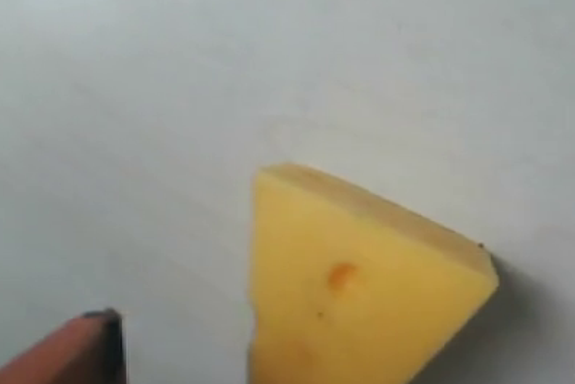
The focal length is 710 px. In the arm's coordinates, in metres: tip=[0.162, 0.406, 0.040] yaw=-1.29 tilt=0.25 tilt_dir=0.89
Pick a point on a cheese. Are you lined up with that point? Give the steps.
Cheese: pixel (333, 377)
Going straight down, the gripper lands at: (380, 326)
Error right in the image: about -0.008 m
Error up in the image: about -0.011 m
Image right, in the arm's axes = (cos(yaw), sin(yaw)) = (cos(-1.29), sin(-1.29)) = (0.277, -0.961)
Image up, in the arm's axes = (-sin(yaw), cos(yaw)) = (0.961, 0.277)
Move = error right * image right + error up * image up = -0.008 * (0.277, -0.961) + (-0.011) * (0.961, 0.277) = (-0.013, 0.005) m
Target = tip + move = (0.162, 0.406) + (-0.013, 0.005) = (0.149, 0.411) m
Distance to move = sqrt((-0.013)^2 + 0.005^2) = 0.014 m
Lined up (within 0.02 m)? 0.014 < 0.02, so yes
